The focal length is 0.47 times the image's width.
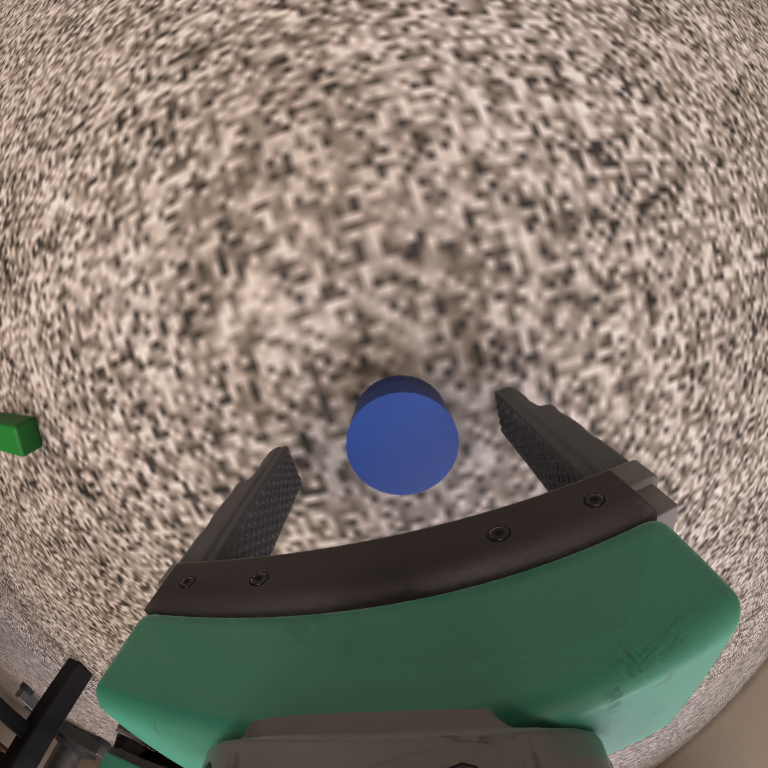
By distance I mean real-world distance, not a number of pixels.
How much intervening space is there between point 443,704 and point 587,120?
27.0 centimetres

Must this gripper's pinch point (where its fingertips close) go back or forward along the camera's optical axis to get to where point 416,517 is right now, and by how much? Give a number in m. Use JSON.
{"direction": "forward", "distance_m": 0.042}

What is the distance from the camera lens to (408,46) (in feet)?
0.491

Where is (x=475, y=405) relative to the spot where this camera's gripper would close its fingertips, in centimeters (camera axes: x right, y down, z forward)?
(4.8, -1.7, 2.2)

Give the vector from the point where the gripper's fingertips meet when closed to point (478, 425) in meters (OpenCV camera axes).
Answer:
(0.051, -0.005, 0.025)

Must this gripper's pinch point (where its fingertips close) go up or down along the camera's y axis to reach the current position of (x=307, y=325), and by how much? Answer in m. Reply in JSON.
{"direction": "up", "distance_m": 0.062}

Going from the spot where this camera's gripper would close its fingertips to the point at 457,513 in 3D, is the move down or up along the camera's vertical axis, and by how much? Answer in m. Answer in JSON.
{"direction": "down", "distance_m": 0.056}

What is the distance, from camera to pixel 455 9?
13.9cm

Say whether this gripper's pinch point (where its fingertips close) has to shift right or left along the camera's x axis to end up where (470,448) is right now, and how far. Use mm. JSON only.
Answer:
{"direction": "right", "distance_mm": 47}

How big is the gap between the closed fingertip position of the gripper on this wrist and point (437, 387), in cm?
4.2

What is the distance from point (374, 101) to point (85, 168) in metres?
0.215

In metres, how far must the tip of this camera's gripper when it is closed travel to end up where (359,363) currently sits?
0.048

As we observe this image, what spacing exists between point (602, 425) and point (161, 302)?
0.296 meters

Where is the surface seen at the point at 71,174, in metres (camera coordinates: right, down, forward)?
(-0.237, -0.159, 0.165)

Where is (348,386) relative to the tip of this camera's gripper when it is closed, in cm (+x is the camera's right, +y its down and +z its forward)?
(-2.6, -2.8, 2.0)

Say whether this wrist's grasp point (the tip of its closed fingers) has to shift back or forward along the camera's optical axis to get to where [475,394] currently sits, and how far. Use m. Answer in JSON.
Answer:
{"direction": "forward", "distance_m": 0.020}

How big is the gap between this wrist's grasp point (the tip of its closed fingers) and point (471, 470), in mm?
64

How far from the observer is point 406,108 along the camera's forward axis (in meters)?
0.162

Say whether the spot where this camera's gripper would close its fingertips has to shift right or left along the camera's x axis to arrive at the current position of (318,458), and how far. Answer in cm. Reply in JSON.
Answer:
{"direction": "left", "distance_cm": 4.6}

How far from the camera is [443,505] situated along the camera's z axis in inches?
8.76
